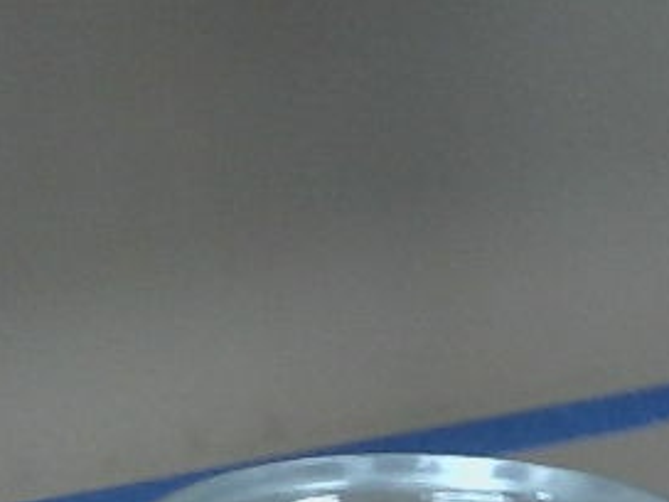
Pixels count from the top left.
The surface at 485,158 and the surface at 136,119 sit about 3 inches from each other.
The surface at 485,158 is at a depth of 11 inches.
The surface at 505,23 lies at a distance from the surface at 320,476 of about 5 inches.
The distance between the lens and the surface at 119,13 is 11 inches.
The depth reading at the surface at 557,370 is 11 inches.
